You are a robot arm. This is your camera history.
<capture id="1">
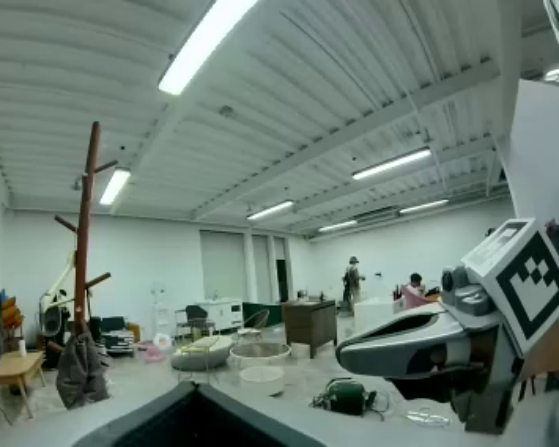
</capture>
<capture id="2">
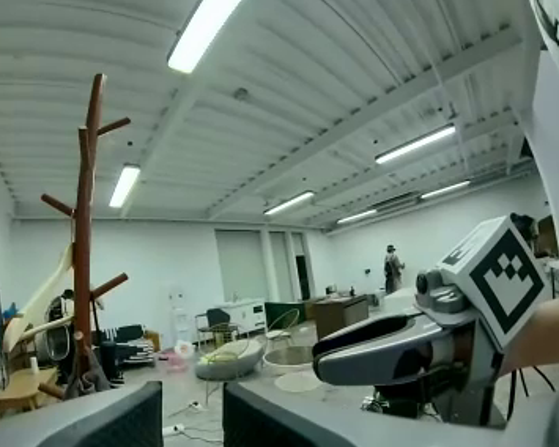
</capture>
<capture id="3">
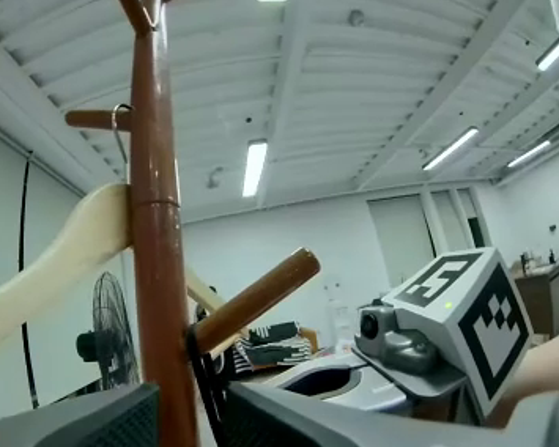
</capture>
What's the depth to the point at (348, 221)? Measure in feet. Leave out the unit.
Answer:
14.5
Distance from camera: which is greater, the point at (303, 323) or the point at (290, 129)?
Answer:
point at (303, 323)
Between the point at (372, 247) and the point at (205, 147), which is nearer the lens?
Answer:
point at (205, 147)
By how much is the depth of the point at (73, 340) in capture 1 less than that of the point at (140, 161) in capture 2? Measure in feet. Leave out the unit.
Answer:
7.1
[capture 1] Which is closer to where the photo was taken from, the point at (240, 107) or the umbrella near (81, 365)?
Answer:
umbrella near (81, 365)
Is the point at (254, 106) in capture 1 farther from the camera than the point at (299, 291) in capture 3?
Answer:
no
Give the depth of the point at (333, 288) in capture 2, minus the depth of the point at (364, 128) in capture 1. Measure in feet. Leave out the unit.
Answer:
2.4
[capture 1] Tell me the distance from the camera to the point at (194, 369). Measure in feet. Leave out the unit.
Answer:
7.9
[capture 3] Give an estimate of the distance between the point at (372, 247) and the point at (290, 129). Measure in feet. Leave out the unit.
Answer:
8.5
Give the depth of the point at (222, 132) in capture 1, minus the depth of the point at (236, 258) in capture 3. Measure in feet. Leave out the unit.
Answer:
-3.8
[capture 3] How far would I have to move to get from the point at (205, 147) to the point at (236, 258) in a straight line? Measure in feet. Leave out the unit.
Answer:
6.4
